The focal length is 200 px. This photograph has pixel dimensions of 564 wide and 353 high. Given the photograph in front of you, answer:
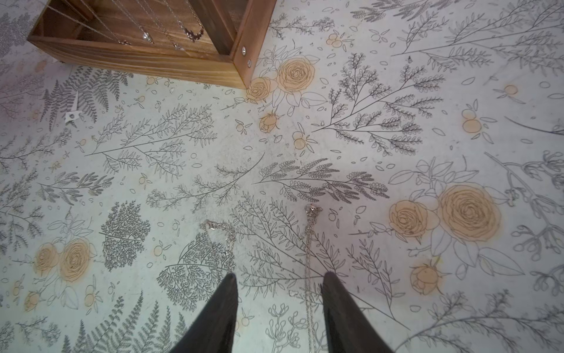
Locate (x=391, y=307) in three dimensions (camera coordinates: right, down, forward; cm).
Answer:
(8.6, 9.6, 14.8)

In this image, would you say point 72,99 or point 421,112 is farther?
point 72,99

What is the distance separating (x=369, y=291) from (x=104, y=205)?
261mm

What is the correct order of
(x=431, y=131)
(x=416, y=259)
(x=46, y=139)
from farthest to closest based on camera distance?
(x=46, y=139) > (x=431, y=131) > (x=416, y=259)

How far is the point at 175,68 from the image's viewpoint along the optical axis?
0.686 feet

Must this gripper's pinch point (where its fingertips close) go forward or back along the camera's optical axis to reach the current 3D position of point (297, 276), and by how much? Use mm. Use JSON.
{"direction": "forward", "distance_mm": 66}

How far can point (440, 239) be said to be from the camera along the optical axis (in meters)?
0.153

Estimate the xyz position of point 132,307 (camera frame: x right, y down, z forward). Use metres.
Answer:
(-0.130, 0.113, 0.175)

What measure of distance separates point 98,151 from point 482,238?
371 mm

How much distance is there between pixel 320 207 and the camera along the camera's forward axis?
0.563 feet

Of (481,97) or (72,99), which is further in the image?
(72,99)

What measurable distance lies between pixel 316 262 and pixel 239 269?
0.066 m

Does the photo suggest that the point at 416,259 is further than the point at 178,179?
No

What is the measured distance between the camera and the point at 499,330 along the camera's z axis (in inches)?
5.33

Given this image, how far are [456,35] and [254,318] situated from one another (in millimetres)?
310

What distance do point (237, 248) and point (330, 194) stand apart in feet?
0.307

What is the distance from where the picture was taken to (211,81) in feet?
0.709

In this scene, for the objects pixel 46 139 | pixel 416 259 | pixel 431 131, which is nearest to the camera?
pixel 416 259

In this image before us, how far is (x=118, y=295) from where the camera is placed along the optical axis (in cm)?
17.9

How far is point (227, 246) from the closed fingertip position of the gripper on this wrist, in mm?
93

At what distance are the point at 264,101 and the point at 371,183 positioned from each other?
0.127 m

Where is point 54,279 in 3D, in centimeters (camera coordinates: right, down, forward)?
(-21.9, 9.9, 19.1)

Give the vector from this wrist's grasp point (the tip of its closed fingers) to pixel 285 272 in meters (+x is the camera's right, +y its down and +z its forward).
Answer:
(0.006, 0.027, 0.068)

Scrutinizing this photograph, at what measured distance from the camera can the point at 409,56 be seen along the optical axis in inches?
7.67

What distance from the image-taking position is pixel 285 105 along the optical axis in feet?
0.657

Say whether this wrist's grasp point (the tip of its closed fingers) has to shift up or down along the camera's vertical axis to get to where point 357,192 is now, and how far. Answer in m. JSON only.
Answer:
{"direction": "up", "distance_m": 0.034}

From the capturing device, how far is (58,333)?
0.178 m
